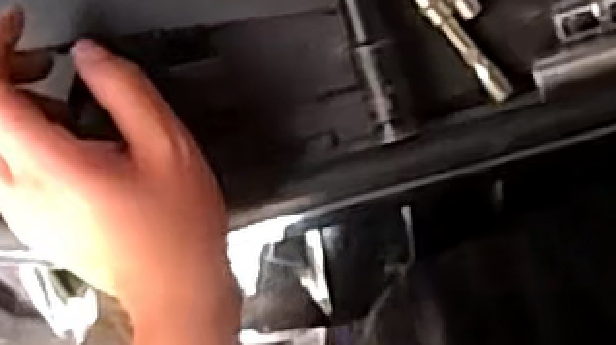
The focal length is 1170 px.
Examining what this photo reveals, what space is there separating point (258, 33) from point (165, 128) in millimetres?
72

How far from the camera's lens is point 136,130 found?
0.467 m

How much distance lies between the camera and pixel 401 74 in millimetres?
493

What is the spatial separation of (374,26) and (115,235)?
5.40 inches

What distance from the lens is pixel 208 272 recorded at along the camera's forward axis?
479 mm

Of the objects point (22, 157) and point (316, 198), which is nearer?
point (22, 157)

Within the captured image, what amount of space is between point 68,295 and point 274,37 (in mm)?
182

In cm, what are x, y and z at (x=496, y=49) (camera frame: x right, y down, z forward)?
(8.2, -5.3, 50.0)

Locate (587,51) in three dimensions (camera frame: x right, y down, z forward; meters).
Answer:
(0.118, -0.051, 0.487)

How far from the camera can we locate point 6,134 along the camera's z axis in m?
0.455

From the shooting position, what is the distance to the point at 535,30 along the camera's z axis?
500 millimetres

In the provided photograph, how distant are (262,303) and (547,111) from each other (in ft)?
0.603

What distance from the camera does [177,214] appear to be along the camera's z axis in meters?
0.470

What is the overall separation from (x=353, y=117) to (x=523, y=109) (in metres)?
0.078

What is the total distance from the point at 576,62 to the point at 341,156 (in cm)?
10.8

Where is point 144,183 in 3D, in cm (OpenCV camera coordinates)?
(-6.4, 0.4, 46.4)

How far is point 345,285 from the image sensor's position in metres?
0.573

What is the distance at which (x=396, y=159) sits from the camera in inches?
19.91

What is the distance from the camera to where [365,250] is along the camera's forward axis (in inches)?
22.51
